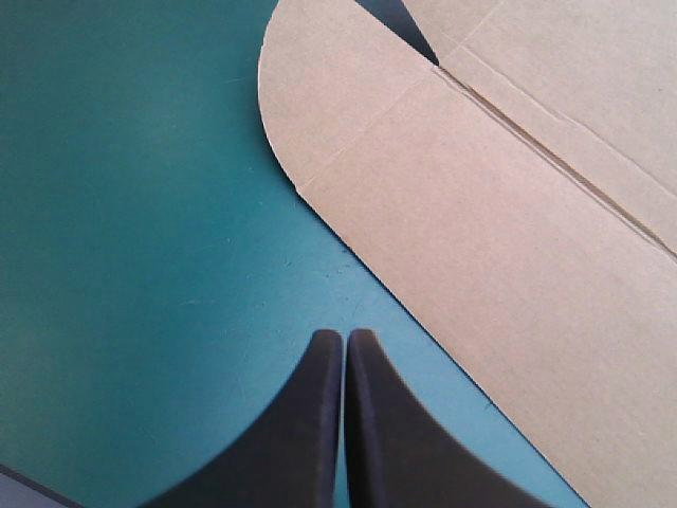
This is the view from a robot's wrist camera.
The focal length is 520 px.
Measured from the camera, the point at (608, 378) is two hundred twenty-seven millimetres away.
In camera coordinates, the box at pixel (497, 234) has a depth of two hundred fifty-eight millimetres.
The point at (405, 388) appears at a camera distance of ninety-two millimetres.
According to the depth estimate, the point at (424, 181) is two hundred seventy-five millimetres from the camera.
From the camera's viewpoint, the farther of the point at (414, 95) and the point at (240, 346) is the point at (414, 95).
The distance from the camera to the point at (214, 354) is two hundred thirty-seven millimetres.
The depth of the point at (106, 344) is two hundred forty millimetres.
